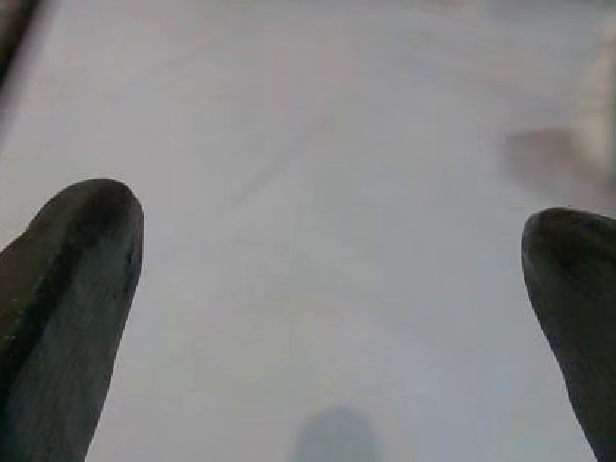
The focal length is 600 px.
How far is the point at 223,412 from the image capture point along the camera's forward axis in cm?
16.2

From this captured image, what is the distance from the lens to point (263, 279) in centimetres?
20.5

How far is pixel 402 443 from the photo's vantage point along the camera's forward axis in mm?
160

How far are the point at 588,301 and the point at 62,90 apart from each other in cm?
29.7

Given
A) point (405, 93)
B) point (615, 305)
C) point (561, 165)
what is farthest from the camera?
point (405, 93)

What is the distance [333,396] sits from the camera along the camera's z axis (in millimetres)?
170

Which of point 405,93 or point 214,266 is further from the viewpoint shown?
point 405,93

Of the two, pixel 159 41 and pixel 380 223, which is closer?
pixel 380 223

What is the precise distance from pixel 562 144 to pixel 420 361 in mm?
176

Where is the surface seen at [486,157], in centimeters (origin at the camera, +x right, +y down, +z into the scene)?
(8.6, -3.6, 28.7)

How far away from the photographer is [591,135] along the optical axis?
0.873 ft

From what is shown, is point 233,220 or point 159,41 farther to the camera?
point 159,41

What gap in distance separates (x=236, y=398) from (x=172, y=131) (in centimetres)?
15.7

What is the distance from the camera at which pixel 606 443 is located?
0.268 feet

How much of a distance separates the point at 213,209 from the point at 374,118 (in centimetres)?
11.7

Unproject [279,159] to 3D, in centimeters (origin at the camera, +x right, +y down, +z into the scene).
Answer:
(-1.3, -3.3, 27.0)

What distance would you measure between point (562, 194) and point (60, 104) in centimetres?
24.6

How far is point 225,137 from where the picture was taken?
0.282 meters

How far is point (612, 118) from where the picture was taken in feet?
0.825

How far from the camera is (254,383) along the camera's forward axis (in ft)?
0.560

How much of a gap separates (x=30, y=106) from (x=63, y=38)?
100 millimetres

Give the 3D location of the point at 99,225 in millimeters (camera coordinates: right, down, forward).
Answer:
(-29, -1, 83)

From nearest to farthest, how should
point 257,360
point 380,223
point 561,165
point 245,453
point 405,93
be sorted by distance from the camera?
1. point 245,453
2. point 257,360
3. point 380,223
4. point 561,165
5. point 405,93
